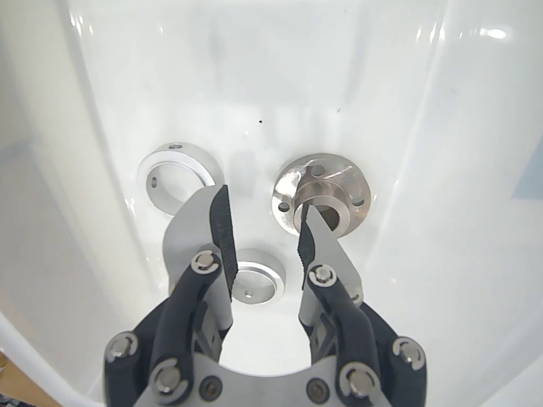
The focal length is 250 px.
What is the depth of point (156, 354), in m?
0.065
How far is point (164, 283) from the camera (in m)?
0.221
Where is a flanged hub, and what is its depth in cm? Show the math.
Location: (334, 180)
Edge pixels: (273, 191), (371, 198)
Span in pixels = sqrt((371 - 273)^2 + (198 - 191)^2) = 98 px
Physical span: about 5.5 cm
Distance = focal length * physical span / span in pixels = 250 * 5.5 / 98 = 14.0 cm
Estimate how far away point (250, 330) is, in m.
0.244
